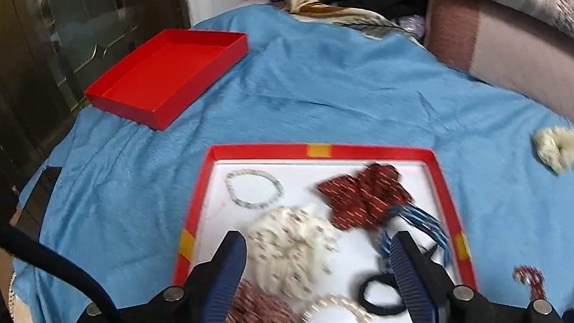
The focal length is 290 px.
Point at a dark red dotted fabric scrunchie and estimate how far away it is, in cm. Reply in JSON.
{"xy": [364, 198], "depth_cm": 26.9}
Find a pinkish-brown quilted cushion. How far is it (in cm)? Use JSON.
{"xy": [531, 60], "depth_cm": 47.1}
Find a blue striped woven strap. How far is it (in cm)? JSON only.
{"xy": [421, 224], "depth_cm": 22.0}
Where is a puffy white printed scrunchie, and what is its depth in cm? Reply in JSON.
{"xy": [289, 251], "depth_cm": 22.5}
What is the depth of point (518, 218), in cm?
29.1
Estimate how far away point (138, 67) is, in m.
0.473
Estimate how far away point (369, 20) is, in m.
0.551
